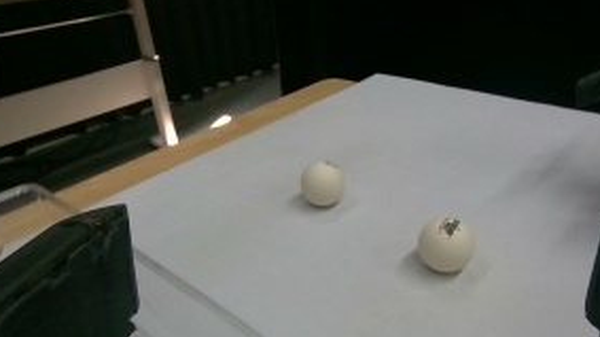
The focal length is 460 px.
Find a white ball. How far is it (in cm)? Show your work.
Position in the image: (448, 234)
Opposite edges: (418, 244), (473, 244)
Apparent span = 473 - 418 = 55 px
Actual span ≈ 3.8 cm
Distance = focal length * actual span / apparent span = 460 * 3.8 / 55 = 31.8 cm
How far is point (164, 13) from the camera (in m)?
2.214
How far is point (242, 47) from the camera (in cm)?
260.7
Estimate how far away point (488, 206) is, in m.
0.412
